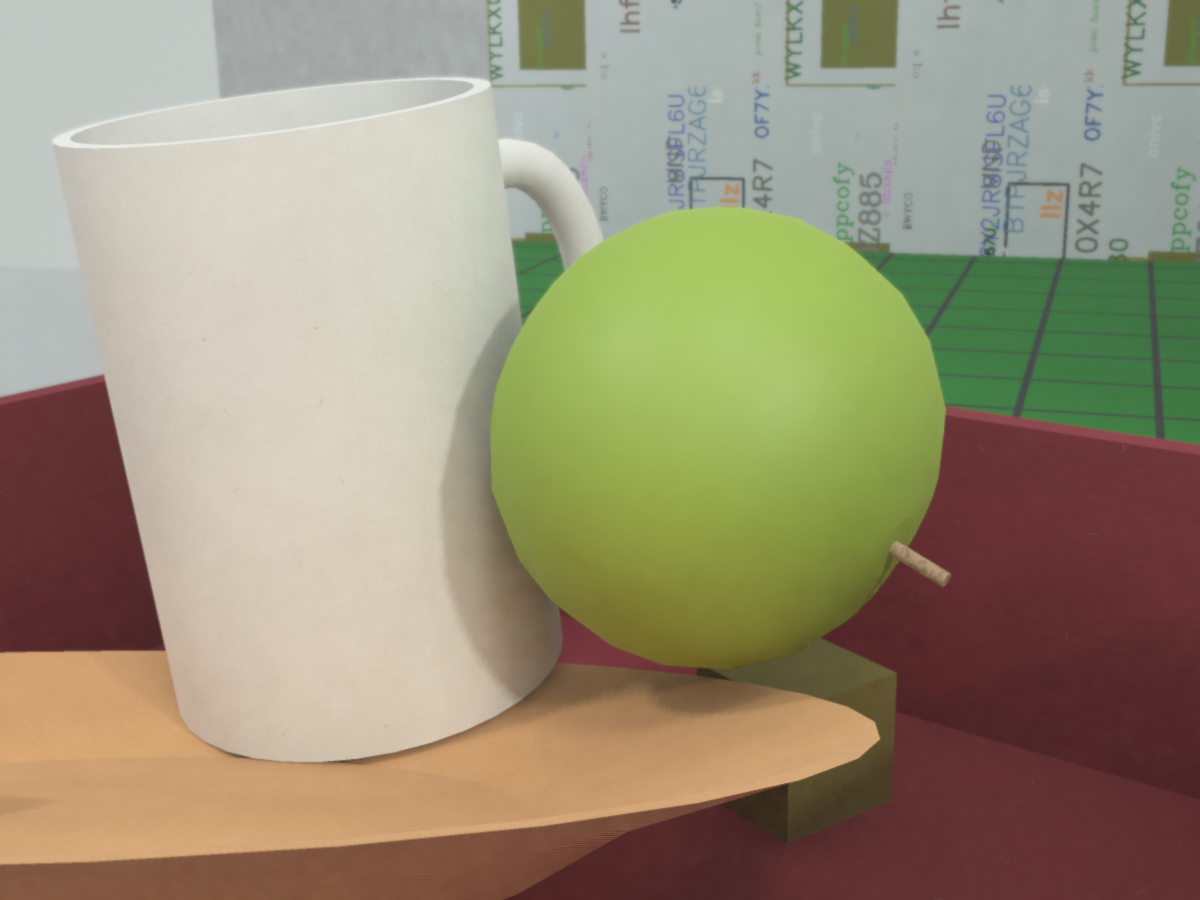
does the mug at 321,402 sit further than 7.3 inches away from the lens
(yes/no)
Yes

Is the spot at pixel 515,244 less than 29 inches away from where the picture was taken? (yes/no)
No

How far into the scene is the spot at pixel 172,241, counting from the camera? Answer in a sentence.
It's 9.6 inches away.

